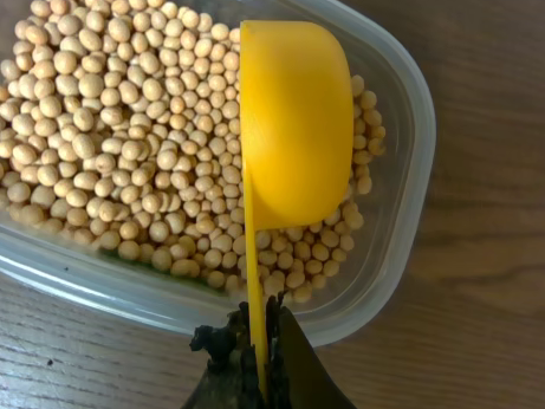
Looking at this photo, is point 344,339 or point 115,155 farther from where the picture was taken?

Point 344,339

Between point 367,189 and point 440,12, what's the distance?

158 mm

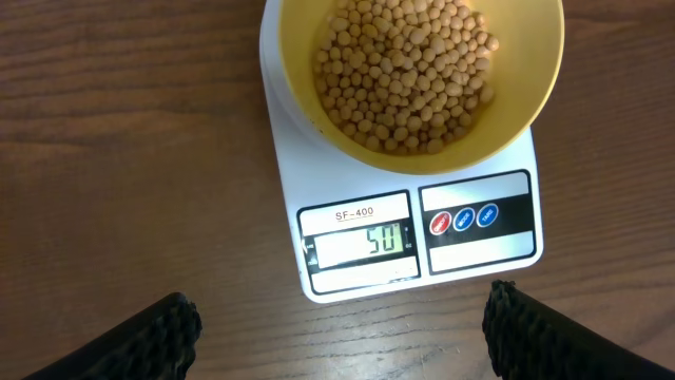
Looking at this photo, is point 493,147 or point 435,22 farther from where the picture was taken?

Point 435,22

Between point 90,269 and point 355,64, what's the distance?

214 mm

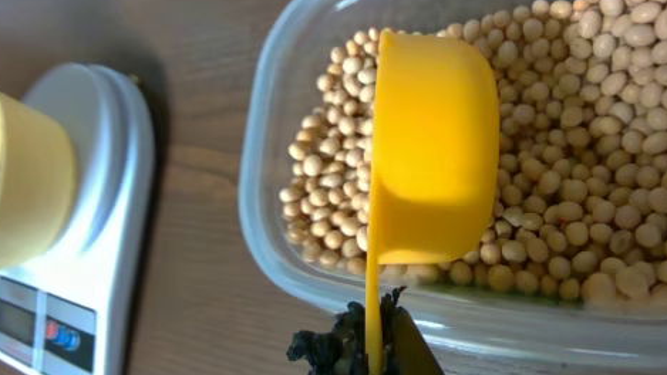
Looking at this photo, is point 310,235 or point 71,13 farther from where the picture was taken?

Point 71,13

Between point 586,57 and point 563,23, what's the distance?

14 mm

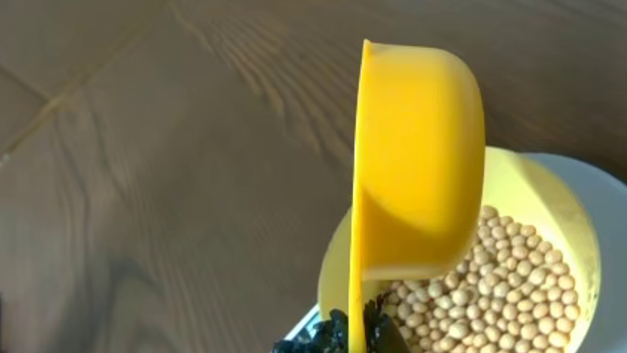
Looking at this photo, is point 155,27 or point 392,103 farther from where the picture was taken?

Point 155,27

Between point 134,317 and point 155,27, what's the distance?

528 mm

